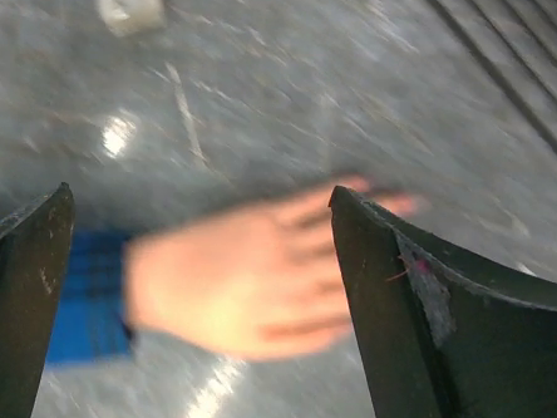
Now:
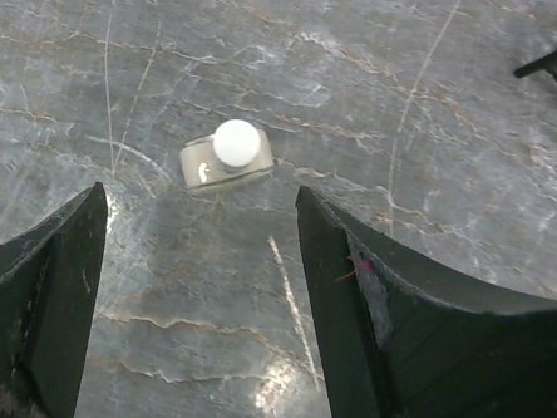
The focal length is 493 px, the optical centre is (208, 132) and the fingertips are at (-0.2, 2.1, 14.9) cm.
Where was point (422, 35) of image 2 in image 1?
out of view
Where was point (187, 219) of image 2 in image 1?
[112, 52]
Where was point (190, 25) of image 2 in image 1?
out of view
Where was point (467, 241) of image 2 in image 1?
[316, 69]
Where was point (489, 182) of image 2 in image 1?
[335, 26]
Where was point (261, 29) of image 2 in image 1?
out of view
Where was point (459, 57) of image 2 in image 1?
out of view
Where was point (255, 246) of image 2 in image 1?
[158, 70]
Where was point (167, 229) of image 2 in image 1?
[98, 58]
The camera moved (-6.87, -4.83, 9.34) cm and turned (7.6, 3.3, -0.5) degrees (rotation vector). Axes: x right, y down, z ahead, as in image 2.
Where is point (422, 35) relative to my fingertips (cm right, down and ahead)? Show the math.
Same point in image 1: out of view, so can't triangulate
Depth ≈ 23.9 cm
Right of the camera = (x - centre x) · depth / focal length = (422 - 208) · 23.9 / 493 = 10.4 cm
Down from the camera = (y - centre y) · depth / focal length = (35 - 132) · 23.9 / 493 = -4.7 cm
Offset = (right, down, depth) - fingertips = (10.4, -4.7, 23.9) - (-0.2, 2.1, 14.9) = (10.6, -6.8, 9.0) cm
Between the fingers? no
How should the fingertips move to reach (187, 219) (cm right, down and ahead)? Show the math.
Same point in image 1: (112, 52)
Lens distortion: small
Corrected for the turn = (112, 52) rotated by (-7.6, -3.3, 0.5) degrees = (84, 117)
Shift in x = 84 - 187 = -103 px
Pixels from centre = 84 - 208 = -124 px
Depth = (focal length · move right - pixels from centre · move ahead) / shift = (493 · (-6.87) - (-124) · 9.34) / (-103) = (-3386.91 - (-1158.16)) / (-103) = -2228.75 / (-103) = 21.6 cm
Right of the camera = (x - centre x) · depth / focal length = (187 - 208) · 21.6 / 493 = -0.9 cm
Down from the camera = (y - centre y) · depth / focal length = (219 - 132) · 21.6 / 493 = 3.8 cm
Offset = (right, down, depth) - fingertips = (-0.9, 3.8, 21.6) - (-0.2, 2.1, 14.9) = (-0.7, 1.7, 6.7) cm
Between the fingers? no
